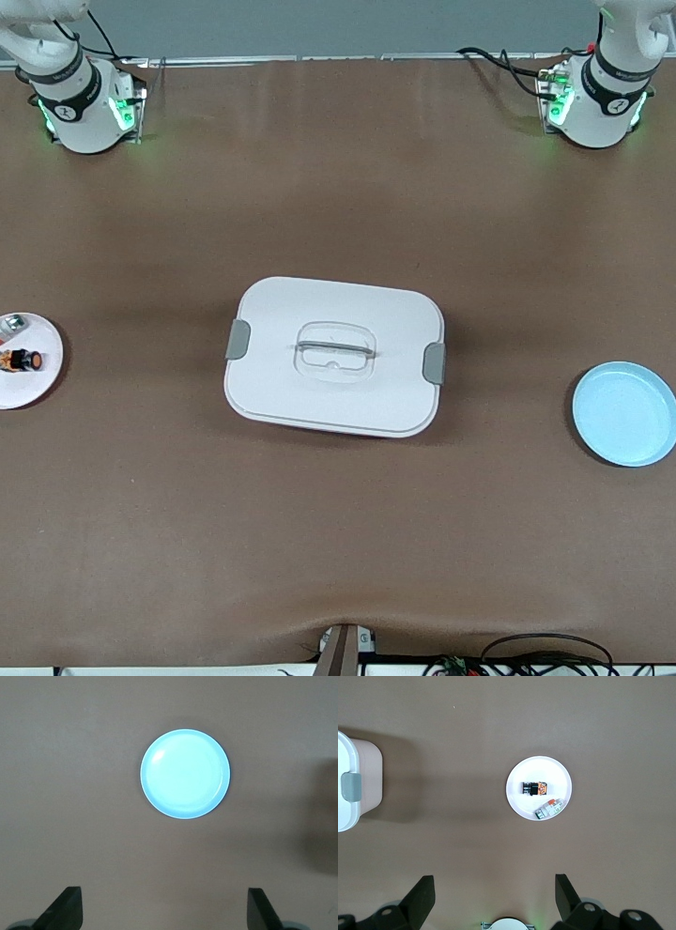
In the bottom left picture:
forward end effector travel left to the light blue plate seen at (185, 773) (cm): 44.1
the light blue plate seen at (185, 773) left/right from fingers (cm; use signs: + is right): +1.6
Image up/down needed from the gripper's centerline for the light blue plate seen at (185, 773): up
